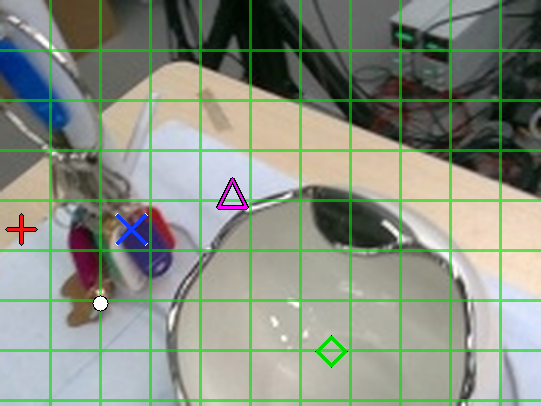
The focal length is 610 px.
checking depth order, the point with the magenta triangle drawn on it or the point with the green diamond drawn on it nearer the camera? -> The point with the green diamond drawn on it
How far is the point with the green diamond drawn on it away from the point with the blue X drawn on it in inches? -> 4.9 in
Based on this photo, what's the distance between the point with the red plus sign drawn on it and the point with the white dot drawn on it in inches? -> 5.7 in
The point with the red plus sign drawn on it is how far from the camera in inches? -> 18.8 in
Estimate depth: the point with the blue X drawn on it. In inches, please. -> 13.0 in
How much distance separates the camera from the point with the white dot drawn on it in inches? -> 14.8 in
